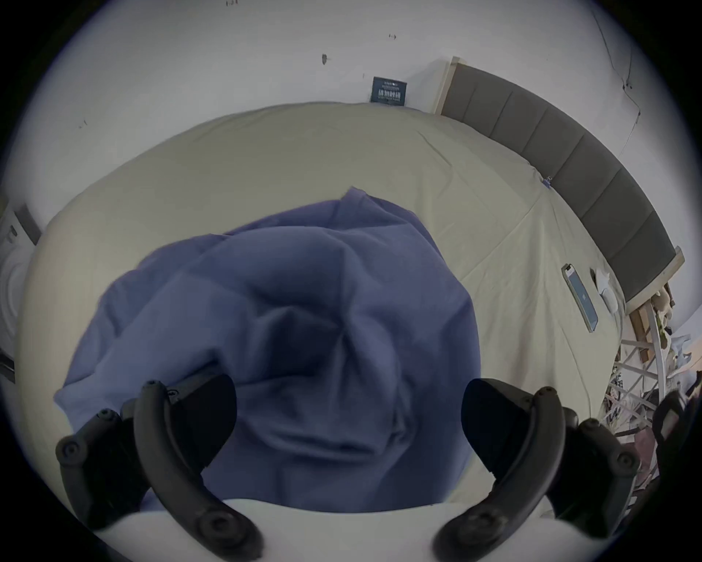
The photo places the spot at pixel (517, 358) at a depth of 0.165 m.
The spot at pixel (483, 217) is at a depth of 0.272 m.
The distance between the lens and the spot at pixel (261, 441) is 0.097 m.
